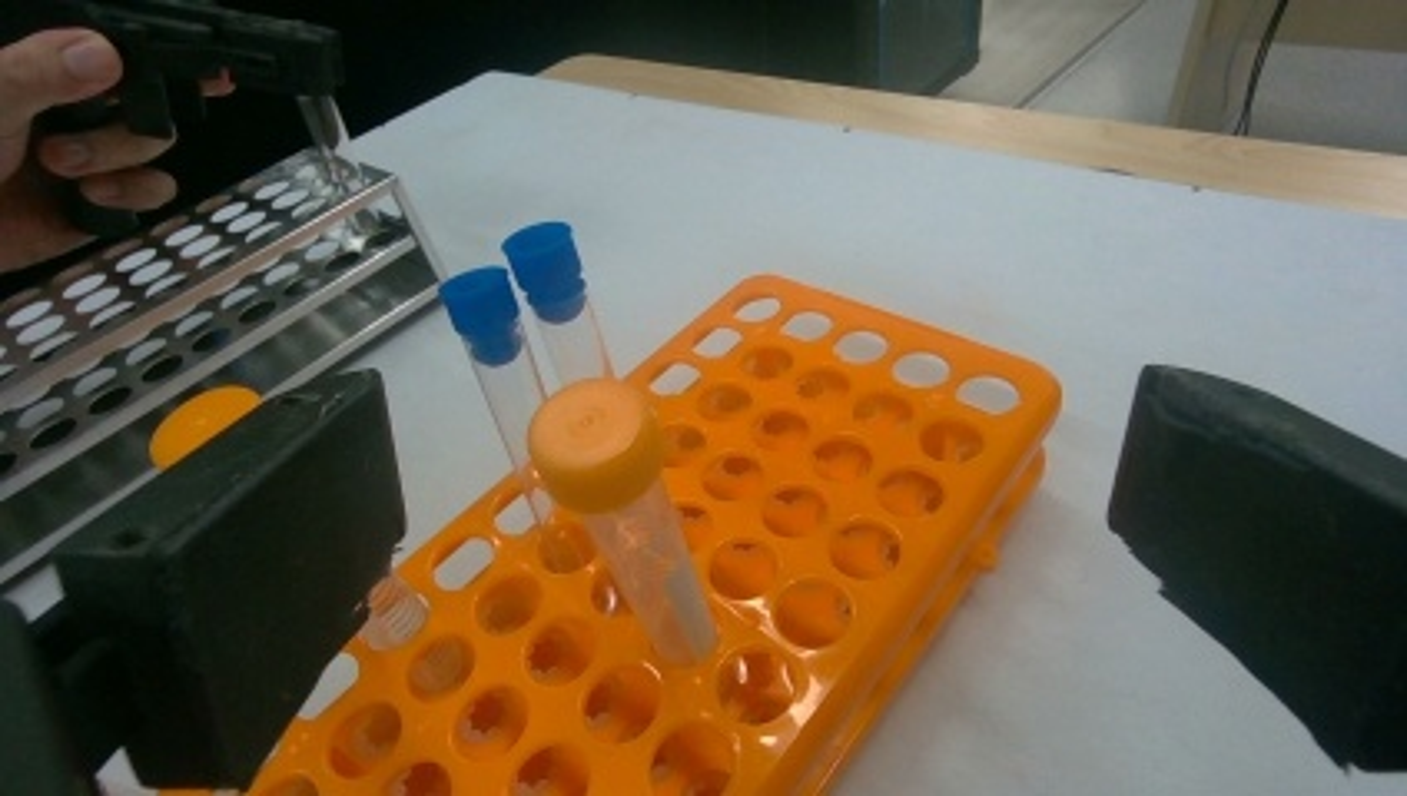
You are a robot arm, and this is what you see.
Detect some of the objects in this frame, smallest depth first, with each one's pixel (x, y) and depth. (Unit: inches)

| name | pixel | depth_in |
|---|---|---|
| orange capped tube | [595, 446] | 4.4 |
| blue capped test tube | [545, 260] | 6.2 |
| blue capped test tube | [482, 306] | 6.3 |
| orange capped tube | [396, 611] | 7.2 |
| orange test tube rack | [841, 472] | 8.3 |
| metal test tube rack | [296, 266] | 13.5 |

